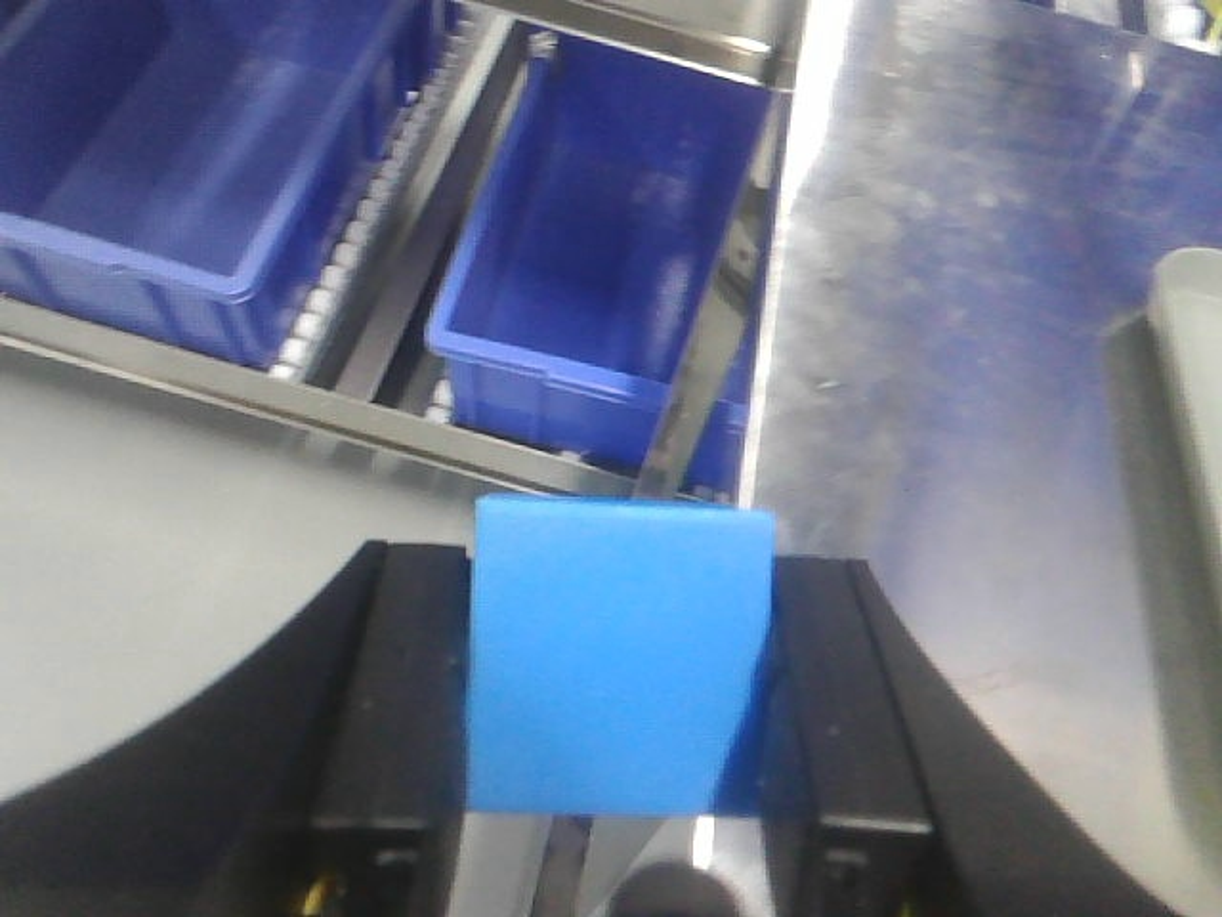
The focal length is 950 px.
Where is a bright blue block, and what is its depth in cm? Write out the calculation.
Pixel: (621, 612)
Edge pixels: (610, 813), (626, 504)
Size in pixels = sqrt((626 - 610)**2 + (813 - 504)**2) = 309 px
True size ~ 3.6 cm
Distance from the camera = focal length * true size / size in pixels = 950 * 3.6 / 309 = 11.1 cm
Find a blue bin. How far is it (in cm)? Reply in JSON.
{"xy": [583, 262], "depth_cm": 97.4}
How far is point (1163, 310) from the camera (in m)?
0.388
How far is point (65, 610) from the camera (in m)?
0.939
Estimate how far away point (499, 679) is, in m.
0.103
